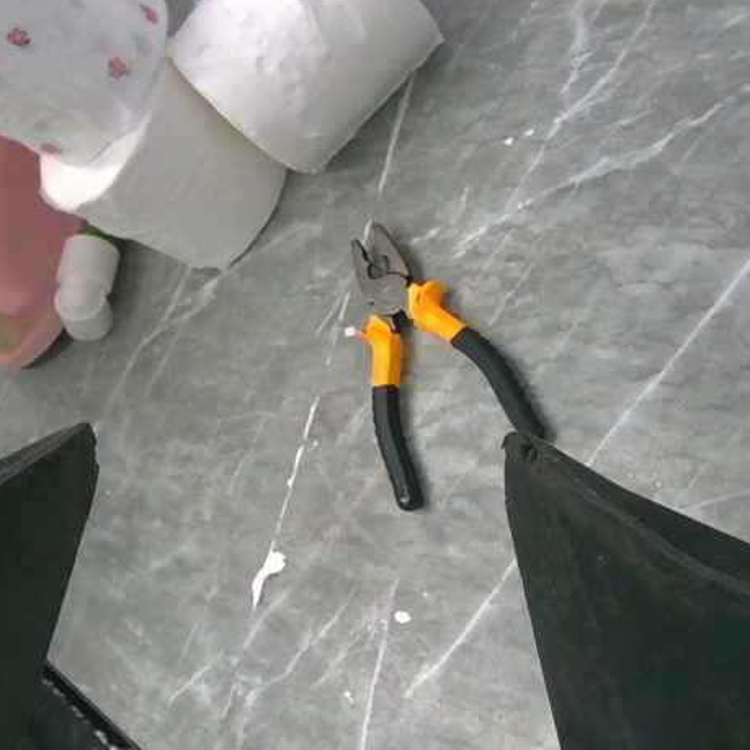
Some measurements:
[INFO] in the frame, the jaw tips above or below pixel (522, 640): Above.
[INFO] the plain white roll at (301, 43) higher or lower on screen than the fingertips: Higher.
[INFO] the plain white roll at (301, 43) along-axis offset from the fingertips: 24.5 cm.
